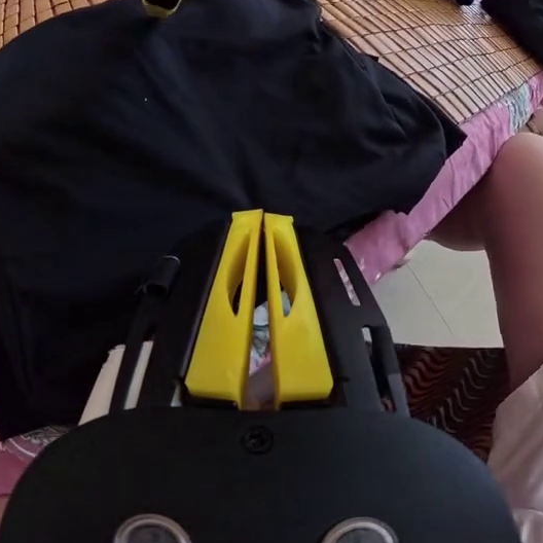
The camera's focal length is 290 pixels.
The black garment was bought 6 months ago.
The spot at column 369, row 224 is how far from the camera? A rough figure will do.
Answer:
about 188 mm
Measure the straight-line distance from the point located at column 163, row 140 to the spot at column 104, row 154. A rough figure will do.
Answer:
about 34 mm
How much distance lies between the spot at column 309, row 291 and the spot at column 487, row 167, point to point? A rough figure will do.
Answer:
about 310 mm
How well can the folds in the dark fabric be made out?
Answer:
poorly, the fabric is very dark
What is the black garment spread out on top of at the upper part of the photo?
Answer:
a brown woven mat
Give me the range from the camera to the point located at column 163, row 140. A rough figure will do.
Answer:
about 142 mm
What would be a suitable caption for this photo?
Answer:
A gripper with yellow fingers reaches toward black clothing on a bed with a woven mat.
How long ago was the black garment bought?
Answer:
6 months ago
